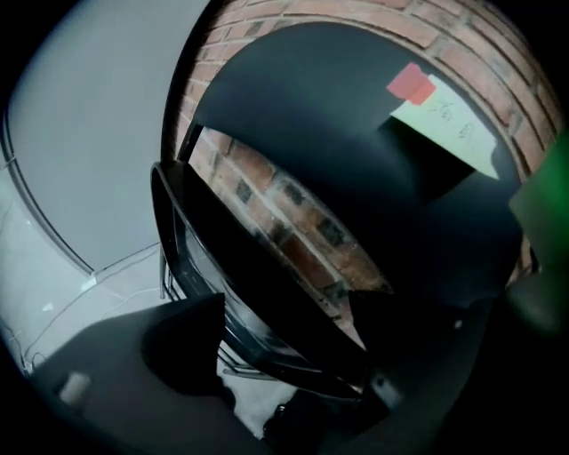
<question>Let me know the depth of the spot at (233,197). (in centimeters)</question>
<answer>26.7 cm</answer>
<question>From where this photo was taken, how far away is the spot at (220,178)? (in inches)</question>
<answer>10.7 in</answer>
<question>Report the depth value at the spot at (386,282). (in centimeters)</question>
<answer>15.2 cm</answer>
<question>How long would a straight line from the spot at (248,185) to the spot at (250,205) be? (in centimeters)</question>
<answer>3.8 cm</answer>
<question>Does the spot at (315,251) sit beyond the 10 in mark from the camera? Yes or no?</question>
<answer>no</answer>
